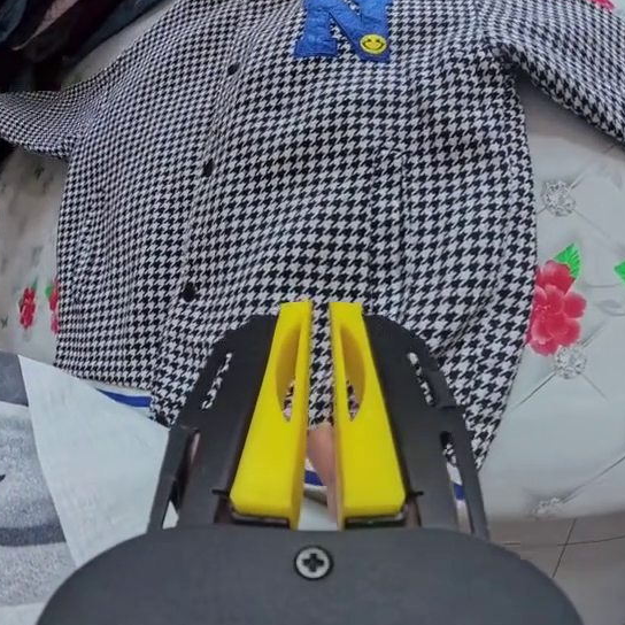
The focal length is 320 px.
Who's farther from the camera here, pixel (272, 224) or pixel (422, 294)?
Pixel (272, 224)

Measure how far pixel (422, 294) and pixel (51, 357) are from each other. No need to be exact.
59 centimeters

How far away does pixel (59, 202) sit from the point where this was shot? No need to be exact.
47 centimeters

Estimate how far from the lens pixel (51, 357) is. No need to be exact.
45 centimeters

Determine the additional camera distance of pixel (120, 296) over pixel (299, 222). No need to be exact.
7 centimeters

